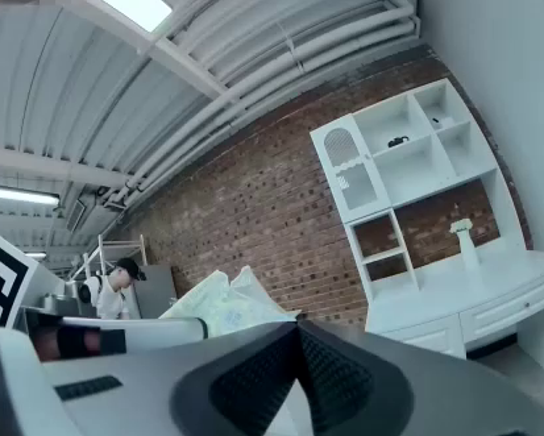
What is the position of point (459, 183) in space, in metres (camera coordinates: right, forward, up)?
(1.084, 0.852, 0.213)

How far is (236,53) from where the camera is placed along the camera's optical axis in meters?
1.53

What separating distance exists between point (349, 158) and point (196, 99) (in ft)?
5.71

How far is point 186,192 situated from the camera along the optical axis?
7.676ft

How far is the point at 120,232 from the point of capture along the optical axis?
329.9cm

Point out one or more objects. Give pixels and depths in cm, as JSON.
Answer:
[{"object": "pack", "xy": [216, 300], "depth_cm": 15.1}]

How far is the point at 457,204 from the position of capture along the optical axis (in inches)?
39.91

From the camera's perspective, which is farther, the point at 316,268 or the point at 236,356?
the point at 316,268

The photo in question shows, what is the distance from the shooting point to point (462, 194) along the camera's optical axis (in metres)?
1.00

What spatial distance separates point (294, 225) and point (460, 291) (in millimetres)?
1221

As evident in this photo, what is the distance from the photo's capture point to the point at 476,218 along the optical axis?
0.94 m

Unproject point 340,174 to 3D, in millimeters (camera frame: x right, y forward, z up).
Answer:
(414, 1146, 270)

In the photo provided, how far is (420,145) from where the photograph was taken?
3.290ft

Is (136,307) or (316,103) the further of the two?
(136,307)

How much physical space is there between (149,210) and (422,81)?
11.705 ft

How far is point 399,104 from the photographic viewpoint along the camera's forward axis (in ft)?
3.44

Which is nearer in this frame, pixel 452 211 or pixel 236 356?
pixel 236 356

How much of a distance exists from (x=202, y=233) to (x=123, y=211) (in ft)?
6.11
